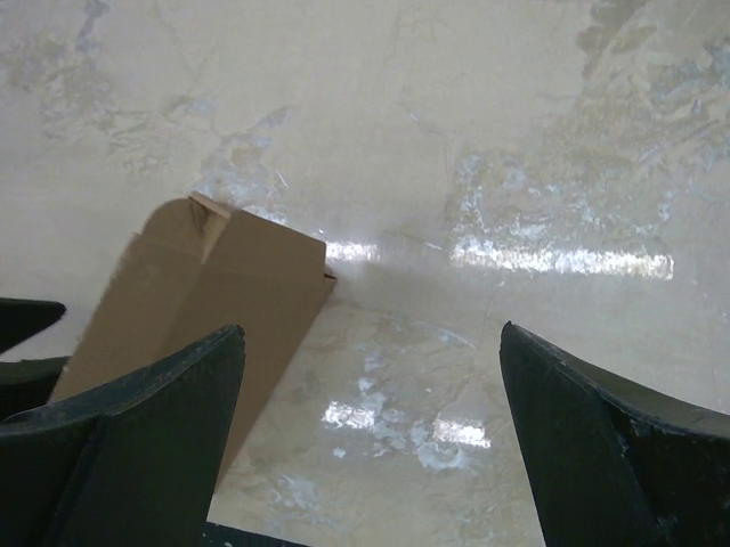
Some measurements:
Which one is closer up, the spot at pixel (526,35) or the spot at pixel (1,222)?
Answer: the spot at pixel (526,35)
Farther one, the spot at pixel (646,392) or the spot at pixel (379,304)?
Answer: the spot at pixel (379,304)
The spot at pixel (689,278) is further than the spot at pixel (587,447) by how much, in cm? No need to be exact.
Answer: 19 cm
How far is the spot at pixel (526,35) to the spot at pixel (419,501), in cm? No need to be exact.
Answer: 33 cm
the camera and the spot at pixel (419,501) more than 40 cm apart?
Answer: no
